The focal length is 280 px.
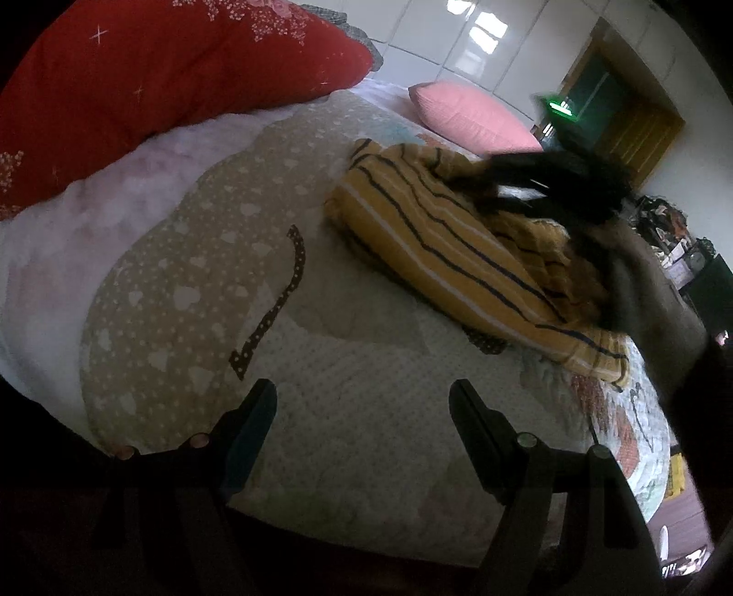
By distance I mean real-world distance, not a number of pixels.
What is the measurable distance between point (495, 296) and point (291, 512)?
18.8 cm

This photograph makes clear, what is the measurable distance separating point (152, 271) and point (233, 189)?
10.5cm

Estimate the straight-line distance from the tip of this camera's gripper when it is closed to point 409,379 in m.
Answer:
0.04

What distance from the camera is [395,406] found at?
14.3cm

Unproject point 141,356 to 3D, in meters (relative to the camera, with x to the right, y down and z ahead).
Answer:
(-0.113, 0.026, 0.108)

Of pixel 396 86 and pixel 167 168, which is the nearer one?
pixel 167 168

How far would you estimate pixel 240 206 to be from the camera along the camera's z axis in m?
0.19

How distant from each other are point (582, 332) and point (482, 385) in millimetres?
123

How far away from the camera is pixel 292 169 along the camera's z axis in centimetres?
24.9

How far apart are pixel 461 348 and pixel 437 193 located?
0.14 meters

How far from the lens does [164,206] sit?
17.0 cm

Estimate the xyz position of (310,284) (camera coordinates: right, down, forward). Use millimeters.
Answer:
(-33, -13, 173)

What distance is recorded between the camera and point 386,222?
6.96 inches

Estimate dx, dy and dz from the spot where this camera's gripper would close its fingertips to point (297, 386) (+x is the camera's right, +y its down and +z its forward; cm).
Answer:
(-3.3, 0.5, 0.2)

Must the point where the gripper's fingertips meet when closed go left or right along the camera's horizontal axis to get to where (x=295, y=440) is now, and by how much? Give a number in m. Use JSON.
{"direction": "left", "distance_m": 0.032}

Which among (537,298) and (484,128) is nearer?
(537,298)

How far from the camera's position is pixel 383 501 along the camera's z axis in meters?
0.11

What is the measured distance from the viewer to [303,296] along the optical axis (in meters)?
0.17

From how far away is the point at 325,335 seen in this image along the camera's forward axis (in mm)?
155

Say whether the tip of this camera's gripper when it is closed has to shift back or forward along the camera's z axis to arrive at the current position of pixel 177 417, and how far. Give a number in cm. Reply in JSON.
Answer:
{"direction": "back", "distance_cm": 2.9}

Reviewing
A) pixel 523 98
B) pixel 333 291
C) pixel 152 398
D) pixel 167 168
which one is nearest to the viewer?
pixel 152 398

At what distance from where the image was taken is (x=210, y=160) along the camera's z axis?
0.736ft

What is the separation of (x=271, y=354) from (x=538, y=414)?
0.638 feet

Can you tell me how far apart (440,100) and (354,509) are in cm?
68.3

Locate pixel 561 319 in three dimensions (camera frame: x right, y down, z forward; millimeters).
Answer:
(177, 12, 207)

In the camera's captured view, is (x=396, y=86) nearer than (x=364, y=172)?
No

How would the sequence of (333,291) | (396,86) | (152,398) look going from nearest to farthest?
(152,398)
(333,291)
(396,86)
